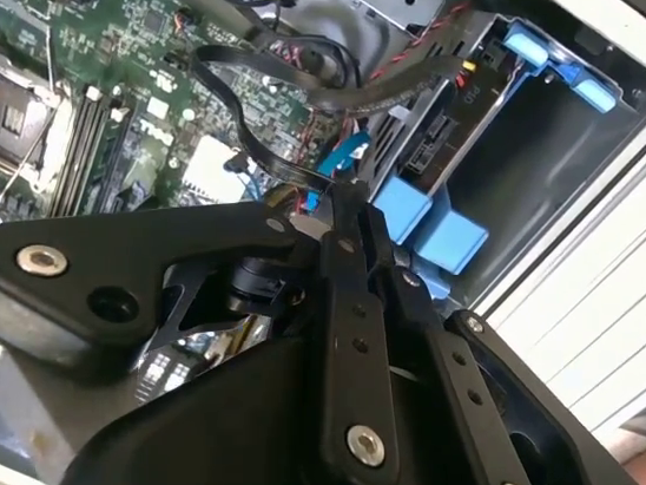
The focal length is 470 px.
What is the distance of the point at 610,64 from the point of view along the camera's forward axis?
0.548 feet

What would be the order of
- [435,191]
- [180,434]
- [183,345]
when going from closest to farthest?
[180,434] < [435,191] < [183,345]

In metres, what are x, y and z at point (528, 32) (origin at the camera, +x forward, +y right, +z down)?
(0.166, 0.075, -0.077)

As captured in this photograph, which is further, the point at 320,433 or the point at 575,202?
the point at 575,202

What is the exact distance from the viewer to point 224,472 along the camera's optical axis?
62mm

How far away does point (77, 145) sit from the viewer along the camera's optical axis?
351 mm

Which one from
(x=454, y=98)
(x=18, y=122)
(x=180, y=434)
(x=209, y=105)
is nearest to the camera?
(x=180, y=434)

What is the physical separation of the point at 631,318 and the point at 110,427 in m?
0.442

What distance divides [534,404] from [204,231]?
0.078 meters

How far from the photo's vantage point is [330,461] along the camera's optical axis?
0.061 m

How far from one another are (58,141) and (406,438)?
1.232ft

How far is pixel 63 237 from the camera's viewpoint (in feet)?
0.254

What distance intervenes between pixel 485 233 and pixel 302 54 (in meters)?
0.184

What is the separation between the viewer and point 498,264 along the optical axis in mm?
218

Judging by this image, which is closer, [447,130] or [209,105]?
[447,130]

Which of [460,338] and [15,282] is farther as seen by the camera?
[460,338]

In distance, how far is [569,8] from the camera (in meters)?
0.149

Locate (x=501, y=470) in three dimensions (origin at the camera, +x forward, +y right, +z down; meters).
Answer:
(0.070, 0.027, 0.034)

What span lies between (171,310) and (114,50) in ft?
0.984

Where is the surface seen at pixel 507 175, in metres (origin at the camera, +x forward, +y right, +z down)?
(0.256, 0.103, -0.037)

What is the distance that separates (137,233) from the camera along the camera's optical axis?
8.7 cm

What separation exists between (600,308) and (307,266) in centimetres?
37.1

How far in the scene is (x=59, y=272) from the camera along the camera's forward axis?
71 millimetres
